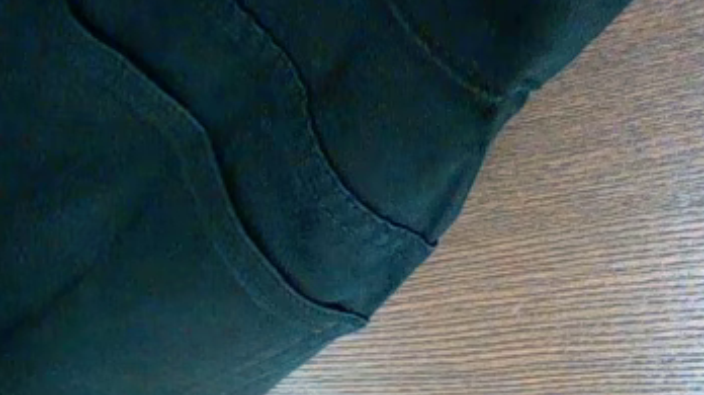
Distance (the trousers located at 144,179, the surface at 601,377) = 15.5 cm
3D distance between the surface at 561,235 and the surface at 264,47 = 10.0 cm
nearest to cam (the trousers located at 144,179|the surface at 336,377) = The trousers located at 144,179
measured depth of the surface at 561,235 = 19.0 cm
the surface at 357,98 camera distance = 17.9 cm
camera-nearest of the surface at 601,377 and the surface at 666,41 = The surface at 666,41
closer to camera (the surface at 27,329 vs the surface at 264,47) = The surface at 264,47
